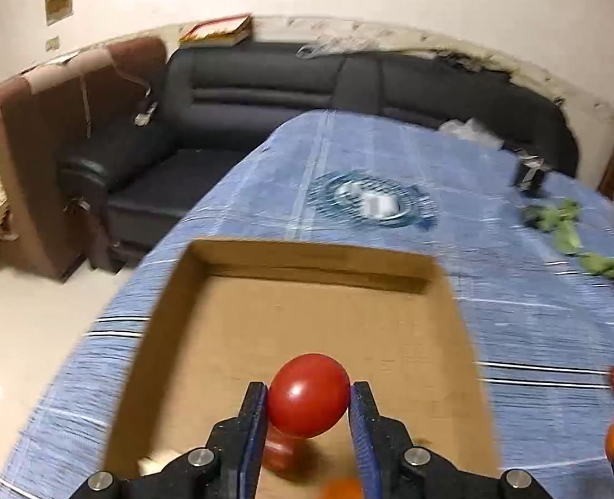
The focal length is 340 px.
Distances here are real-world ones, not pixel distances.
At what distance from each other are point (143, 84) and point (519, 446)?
175.5 centimetres

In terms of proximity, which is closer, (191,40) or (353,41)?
(353,41)

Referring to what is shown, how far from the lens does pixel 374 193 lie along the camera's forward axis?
16.37 inches

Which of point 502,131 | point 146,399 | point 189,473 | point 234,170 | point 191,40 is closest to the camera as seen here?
point 189,473

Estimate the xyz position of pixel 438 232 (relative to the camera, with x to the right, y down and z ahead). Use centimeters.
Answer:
(14.7, -2.3, 36.3)

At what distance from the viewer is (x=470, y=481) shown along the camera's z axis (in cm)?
6.3

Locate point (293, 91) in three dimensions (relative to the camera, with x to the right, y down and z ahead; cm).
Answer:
(-5.5, -64.8, 127.8)

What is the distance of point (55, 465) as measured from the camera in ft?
0.438

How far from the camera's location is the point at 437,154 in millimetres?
551

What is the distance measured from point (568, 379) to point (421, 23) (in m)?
1.506

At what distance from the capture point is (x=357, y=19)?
4.120ft

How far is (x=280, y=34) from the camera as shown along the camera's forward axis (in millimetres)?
1366

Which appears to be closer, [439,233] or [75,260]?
[439,233]

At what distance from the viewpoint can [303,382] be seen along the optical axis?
10.6cm

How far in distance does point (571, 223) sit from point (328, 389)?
53.5 cm

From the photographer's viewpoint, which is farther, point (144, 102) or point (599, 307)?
point (144, 102)

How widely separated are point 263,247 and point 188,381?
0.380ft

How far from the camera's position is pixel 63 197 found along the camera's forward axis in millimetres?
1160

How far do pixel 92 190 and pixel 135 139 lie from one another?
27.6cm

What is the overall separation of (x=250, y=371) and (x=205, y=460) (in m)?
0.144

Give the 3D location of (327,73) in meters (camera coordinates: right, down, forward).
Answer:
(0.079, -0.704, 1.216)

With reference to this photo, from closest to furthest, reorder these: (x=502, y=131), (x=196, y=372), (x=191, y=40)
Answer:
(x=196, y=372) → (x=502, y=131) → (x=191, y=40)

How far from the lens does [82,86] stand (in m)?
1.051
